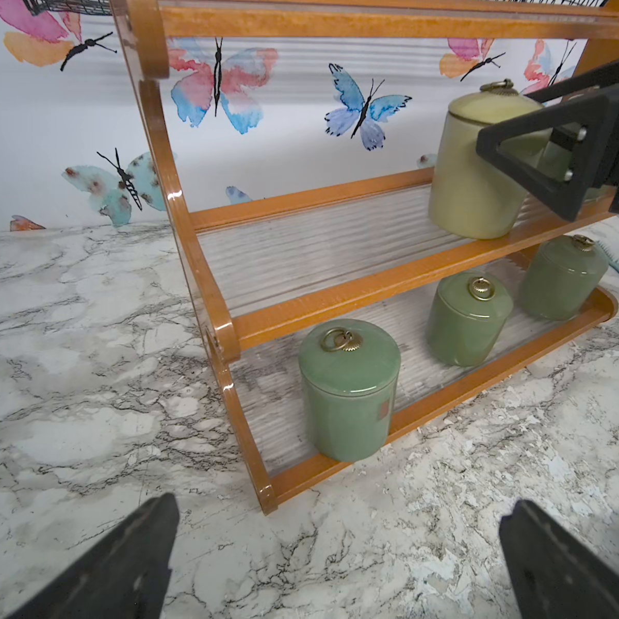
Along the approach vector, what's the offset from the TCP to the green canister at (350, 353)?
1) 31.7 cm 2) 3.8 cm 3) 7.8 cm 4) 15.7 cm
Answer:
4
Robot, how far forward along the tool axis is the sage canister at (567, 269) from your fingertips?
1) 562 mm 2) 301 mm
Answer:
2
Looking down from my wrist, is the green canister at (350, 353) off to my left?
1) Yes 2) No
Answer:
2
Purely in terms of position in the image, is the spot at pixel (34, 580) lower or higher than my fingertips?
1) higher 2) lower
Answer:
2
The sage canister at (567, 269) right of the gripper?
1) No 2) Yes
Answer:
2
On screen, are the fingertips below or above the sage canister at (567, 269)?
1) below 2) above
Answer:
1
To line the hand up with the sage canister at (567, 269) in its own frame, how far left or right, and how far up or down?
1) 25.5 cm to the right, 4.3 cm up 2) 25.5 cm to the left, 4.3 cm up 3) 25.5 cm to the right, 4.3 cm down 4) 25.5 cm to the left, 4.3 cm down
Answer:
3
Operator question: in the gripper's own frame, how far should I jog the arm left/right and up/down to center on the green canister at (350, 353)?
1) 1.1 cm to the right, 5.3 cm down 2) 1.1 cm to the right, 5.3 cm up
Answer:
1
